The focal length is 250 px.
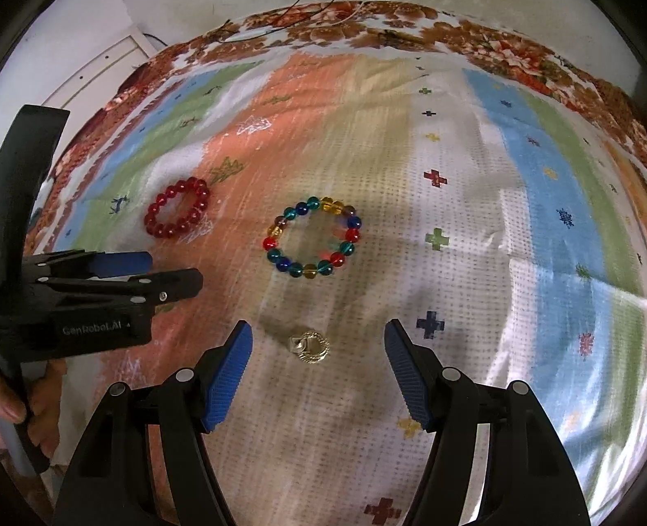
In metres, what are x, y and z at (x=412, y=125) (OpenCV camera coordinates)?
(0.090, -0.138, 0.215)

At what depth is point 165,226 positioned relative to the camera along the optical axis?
193mm

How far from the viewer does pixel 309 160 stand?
0.205 metres

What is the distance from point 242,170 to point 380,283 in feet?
0.527

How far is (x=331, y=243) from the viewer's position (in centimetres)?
16.4

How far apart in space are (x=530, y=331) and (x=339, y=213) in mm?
155

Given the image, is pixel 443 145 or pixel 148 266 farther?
pixel 443 145

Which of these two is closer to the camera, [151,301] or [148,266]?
[151,301]

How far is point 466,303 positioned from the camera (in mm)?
132

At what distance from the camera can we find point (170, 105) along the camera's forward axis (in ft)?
1.146

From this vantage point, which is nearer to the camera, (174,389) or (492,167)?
(174,389)

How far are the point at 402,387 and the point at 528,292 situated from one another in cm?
11.7

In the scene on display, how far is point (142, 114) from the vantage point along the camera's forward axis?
14.58 inches

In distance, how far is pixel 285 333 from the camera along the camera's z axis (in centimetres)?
14.2

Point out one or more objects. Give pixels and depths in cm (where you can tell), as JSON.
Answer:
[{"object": "striped cloth", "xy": [507, 250], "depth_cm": 14.0}, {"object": "red bead bracelet", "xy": [178, 213]}, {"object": "multicoloured bead bracelet", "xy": [313, 238]}, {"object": "silver ornate ring", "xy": [309, 348]}]

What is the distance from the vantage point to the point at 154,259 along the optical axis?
182mm

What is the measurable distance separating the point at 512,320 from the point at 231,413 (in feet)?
0.586

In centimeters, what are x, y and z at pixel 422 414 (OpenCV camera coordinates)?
(3.2, 4.9, 6.6)
